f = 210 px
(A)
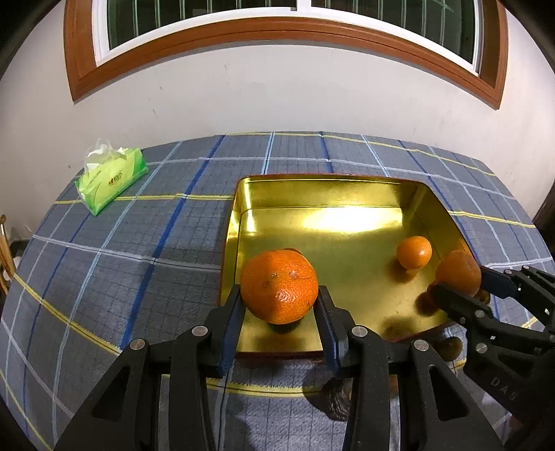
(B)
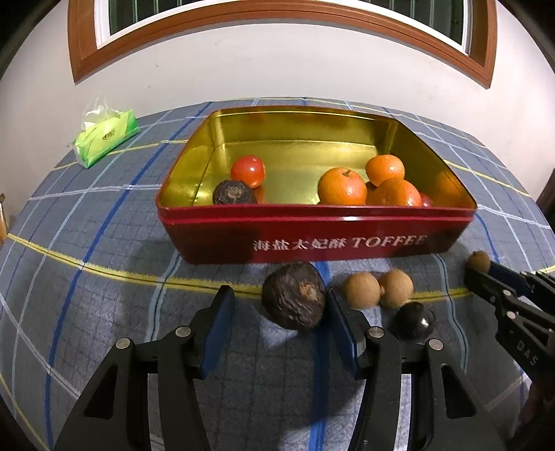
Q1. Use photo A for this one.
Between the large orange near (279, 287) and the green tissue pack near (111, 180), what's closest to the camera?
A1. Weighing the large orange near (279, 287) against the green tissue pack near (111, 180) for camera distance, the nearer is the large orange.

